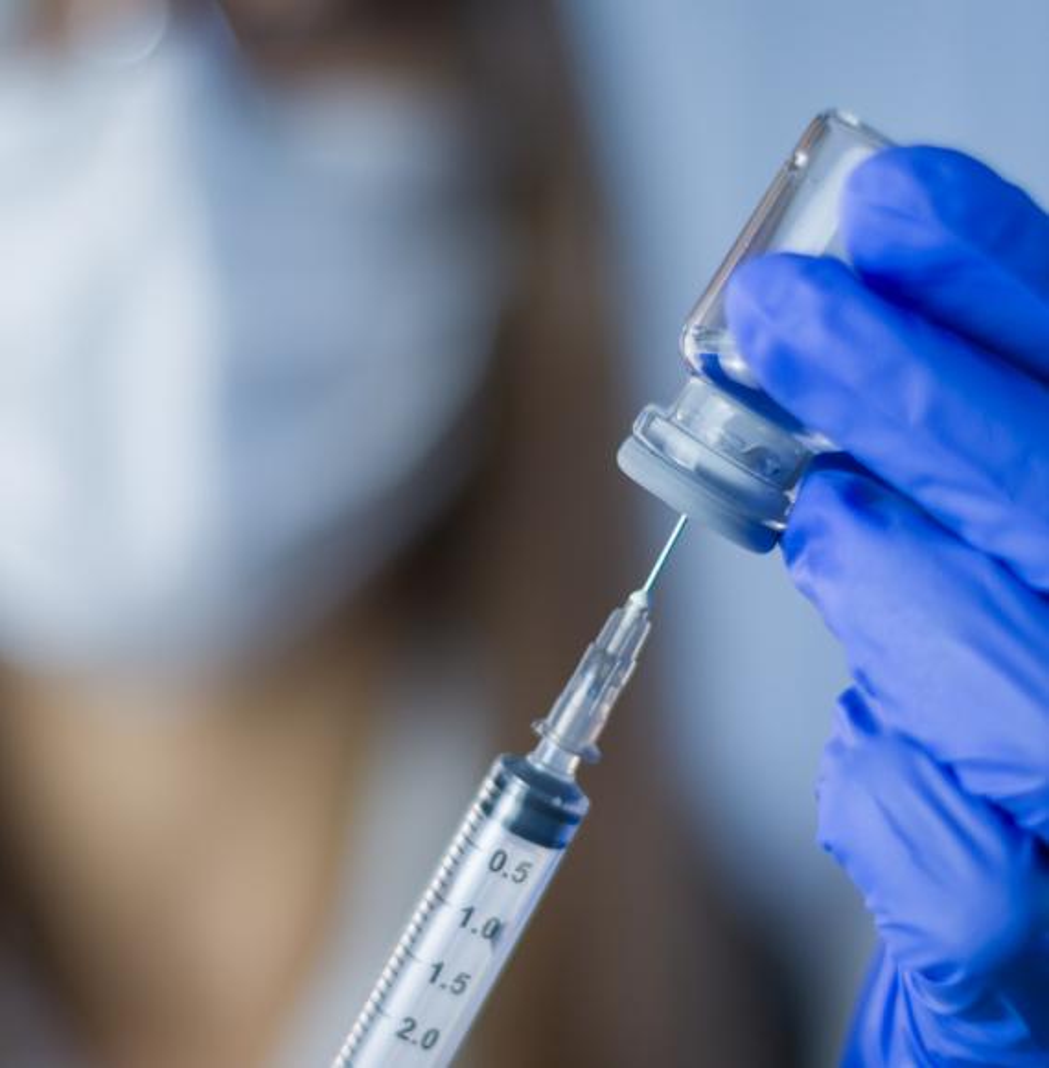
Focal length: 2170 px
* **est. length of the glass vial:** 4.5 centimetres
* **width of the syringe:** 1.1 centimetres
* **straight-line distance the syringe needle located at (665,555) to the syringe located at (499,864):** 3.8 centimetres
